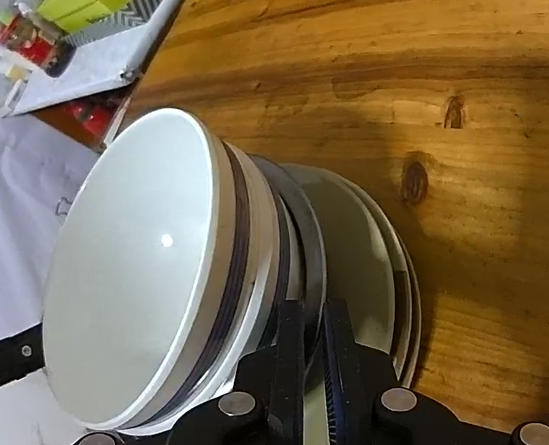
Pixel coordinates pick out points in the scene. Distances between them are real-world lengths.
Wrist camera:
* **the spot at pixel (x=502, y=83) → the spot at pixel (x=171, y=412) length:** 19.4 cm
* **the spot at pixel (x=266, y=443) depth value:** 7.4 cm
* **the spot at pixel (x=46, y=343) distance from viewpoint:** 15.9 cm
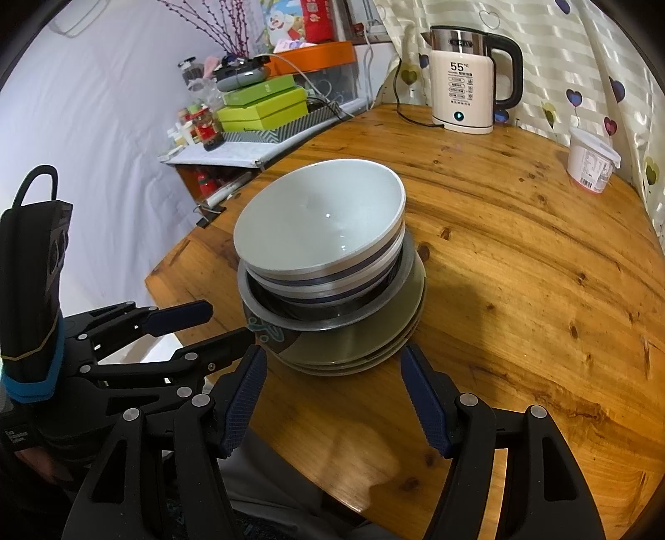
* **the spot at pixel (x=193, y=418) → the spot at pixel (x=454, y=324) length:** 19.3 cm
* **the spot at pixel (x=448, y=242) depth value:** 24.4 cm
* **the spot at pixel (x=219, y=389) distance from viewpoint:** 8.1 cm
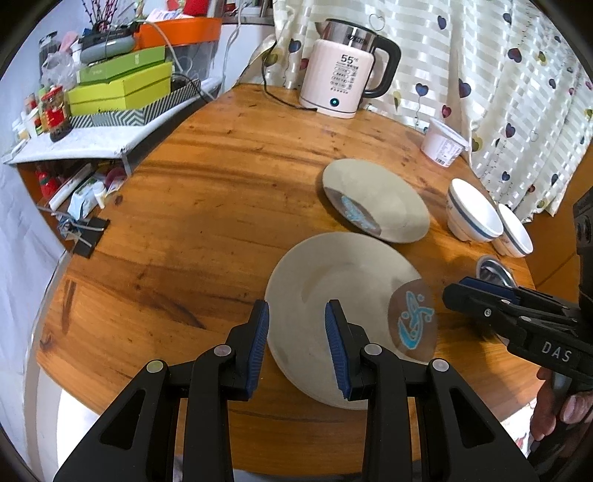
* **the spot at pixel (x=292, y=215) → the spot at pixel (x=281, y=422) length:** 19.4 cm
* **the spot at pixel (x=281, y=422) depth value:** 12.6 cm
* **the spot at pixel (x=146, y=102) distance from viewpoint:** 32.3 cm
